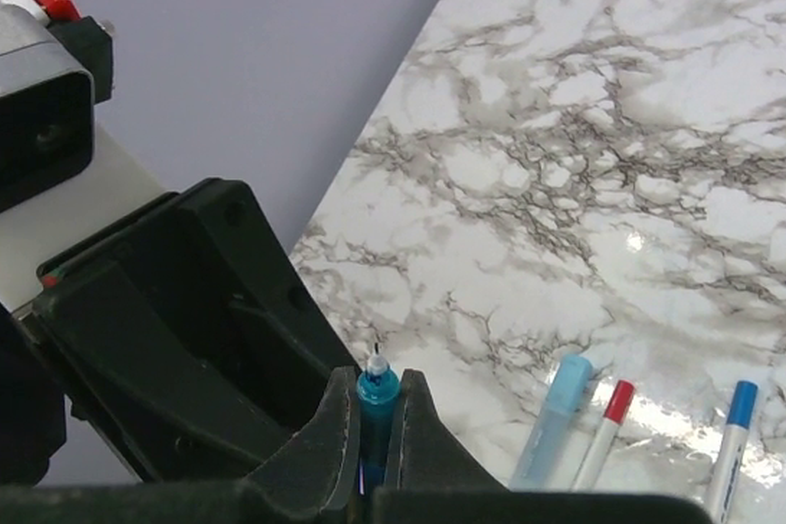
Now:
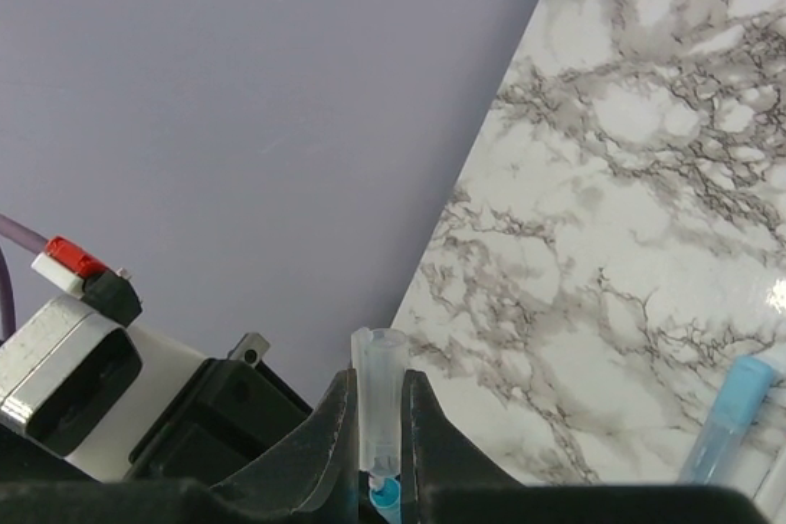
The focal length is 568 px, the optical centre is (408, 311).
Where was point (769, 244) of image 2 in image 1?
[584, 270]
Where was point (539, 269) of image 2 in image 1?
[392, 294]
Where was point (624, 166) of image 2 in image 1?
[469, 209]
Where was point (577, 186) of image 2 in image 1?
[429, 224]
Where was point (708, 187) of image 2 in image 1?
[538, 227]
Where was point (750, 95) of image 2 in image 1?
[567, 161]
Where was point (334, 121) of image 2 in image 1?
[200, 139]
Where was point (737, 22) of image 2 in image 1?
[556, 108]
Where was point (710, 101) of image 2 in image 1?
[537, 163]
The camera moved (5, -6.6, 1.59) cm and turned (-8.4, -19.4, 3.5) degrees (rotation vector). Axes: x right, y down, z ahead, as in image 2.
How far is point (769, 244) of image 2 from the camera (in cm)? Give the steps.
Same point in image 1: (584, 270)
Lens distortion: small
With the camera's turn undone = (584, 270) rotated by (8.4, 19.4, -3.5) degrees = (832, 148)
Disparity in y = 148 − 244 = -96 px
Pixels from centre = 148 − 311 = -163 px
Depth = (focal length × move down − pixels from centre × move ahead) / disparity = (568 × (-6.6) − (-163) × 1.59) / (-96) = (-3748.8 − (-259.17)) / (-96) = -3489.63 / (-96) = 36.4 cm
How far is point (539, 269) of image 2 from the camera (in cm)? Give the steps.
Same point in image 1: (392, 294)
Lens distortion: small
With the camera's turn undone = (392, 294) rotated by (8.4, 19.4, -3.5) degrees = (588, 201)
Disparity in y = 201 − 269 = -68 px
Pixels from centre = 201 − 311 = -110 px
Depth = (focal length × move down − pixels from centre × move ahead) / disparity = (568 × (-6.6) − (-110) × 1.59) / (-68) = (-3748.8 − (-174.9)) / (-68) = -3573.9 / (-68) = 52.6 cm
